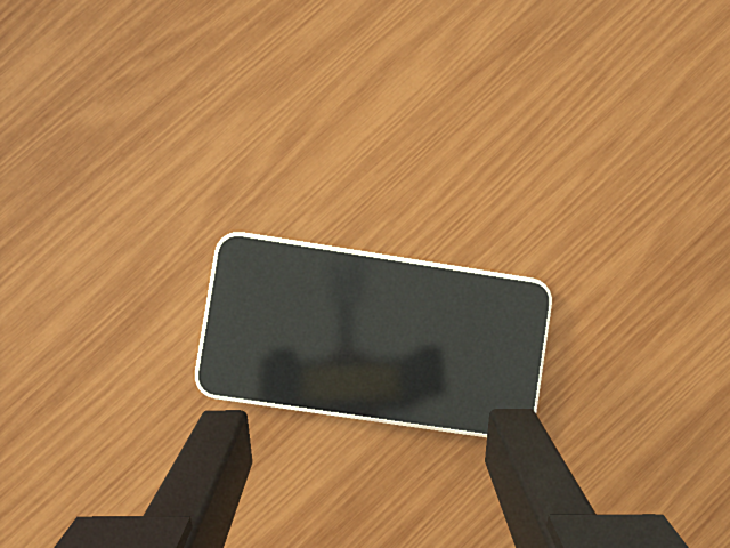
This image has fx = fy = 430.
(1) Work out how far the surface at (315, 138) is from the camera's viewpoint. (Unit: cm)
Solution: 19.5 cm or so.
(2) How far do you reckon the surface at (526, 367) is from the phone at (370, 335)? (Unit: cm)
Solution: My estimate is 7.1 cm.
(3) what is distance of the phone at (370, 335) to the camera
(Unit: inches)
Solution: It's about 7.3 in away.
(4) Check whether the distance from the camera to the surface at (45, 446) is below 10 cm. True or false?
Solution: false
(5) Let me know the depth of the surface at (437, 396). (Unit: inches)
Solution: It's 7.4 in away.
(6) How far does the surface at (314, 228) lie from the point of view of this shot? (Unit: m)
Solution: That's 0.195 m.
